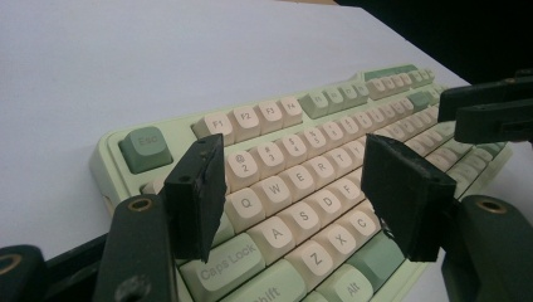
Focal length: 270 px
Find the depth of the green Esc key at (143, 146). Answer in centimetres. Approx. 12.3 centimetres
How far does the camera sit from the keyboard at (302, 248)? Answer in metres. Approx. 0.125 metres
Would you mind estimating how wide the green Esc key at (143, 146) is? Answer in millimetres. Approx. 19 millimetres
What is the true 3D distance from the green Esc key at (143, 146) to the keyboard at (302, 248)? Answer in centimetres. Approx. 8.6 centimetres
